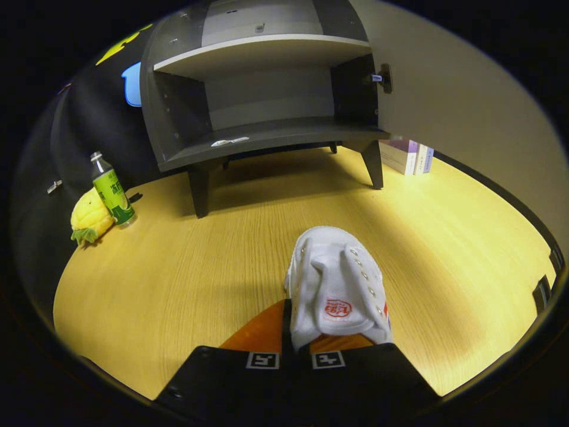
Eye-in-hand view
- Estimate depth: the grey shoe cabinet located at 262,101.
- Looks like 436 mm.
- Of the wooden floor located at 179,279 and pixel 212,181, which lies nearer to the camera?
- The wooden floor located at 179,279 is closest.
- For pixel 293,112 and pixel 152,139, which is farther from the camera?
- Pixel 293,112 lies farther out.
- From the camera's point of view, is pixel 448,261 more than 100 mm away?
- yes
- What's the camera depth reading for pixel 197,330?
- I'd estimate 159 mm.
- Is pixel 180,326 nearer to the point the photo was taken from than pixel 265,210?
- yes
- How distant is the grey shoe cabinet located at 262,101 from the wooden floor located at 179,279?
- They're about 499 mm apart.
